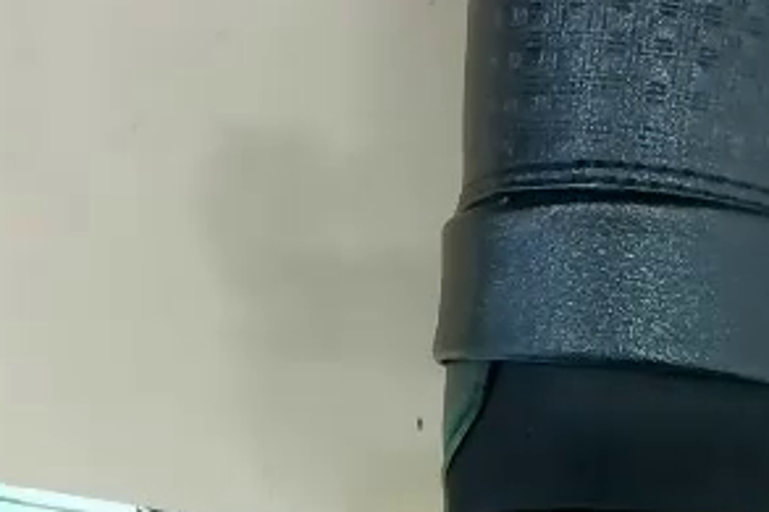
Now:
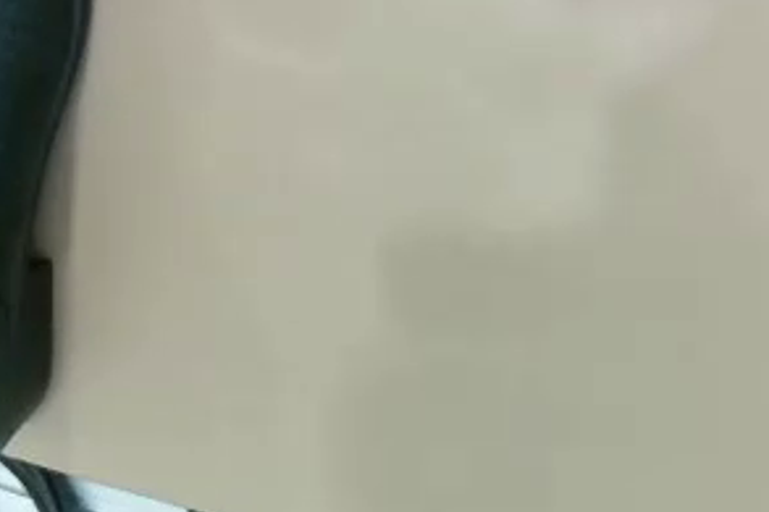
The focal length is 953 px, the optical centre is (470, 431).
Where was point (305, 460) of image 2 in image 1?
out of view
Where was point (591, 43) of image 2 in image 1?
out of view
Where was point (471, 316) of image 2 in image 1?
out of view
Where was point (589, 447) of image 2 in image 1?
out of view
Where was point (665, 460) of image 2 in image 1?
out of view
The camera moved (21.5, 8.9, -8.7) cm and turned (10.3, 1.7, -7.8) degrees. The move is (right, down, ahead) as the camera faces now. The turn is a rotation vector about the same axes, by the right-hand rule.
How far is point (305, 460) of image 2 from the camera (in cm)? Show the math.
In image 1: out of view, so can't triangulate
Depth by eye ≈ 32.5 cm
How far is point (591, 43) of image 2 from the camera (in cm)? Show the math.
In image 1: out of view, so can't triangulate
Depth by eye ≈ 23.8 cm
